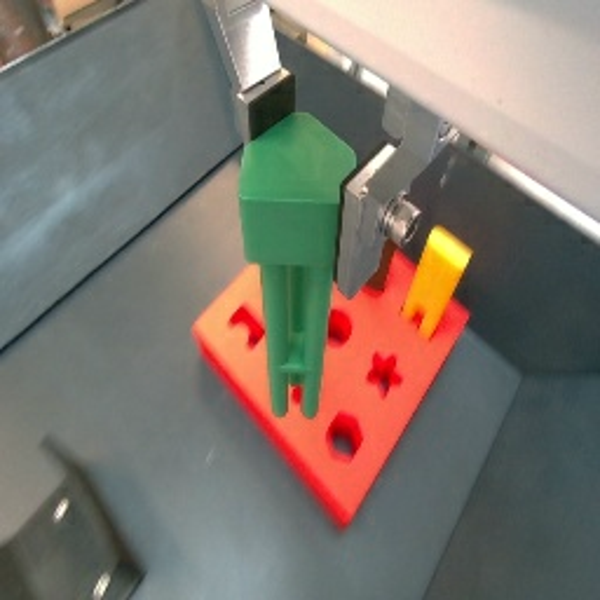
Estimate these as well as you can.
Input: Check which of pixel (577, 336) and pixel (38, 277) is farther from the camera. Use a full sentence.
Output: Comparing how far pixel (577, 336) and pixel (38, 277) are from the camera, the farther is pixel (38, 277).
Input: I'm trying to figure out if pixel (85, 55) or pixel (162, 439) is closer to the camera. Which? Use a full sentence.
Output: Comparing how far pixel (85, 55) and pixel (162, 439) are from the camera, the nearer is pixel (162, 439).
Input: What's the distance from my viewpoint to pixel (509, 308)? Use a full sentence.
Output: The distance between the camera and pixel (509, 308) comes out to 426 mm.
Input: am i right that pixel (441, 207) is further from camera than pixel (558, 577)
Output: yes
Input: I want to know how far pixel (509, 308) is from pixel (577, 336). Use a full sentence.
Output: The distance separating pixel (509, 308) and pixel (577, 336) is roughly 67 mm.
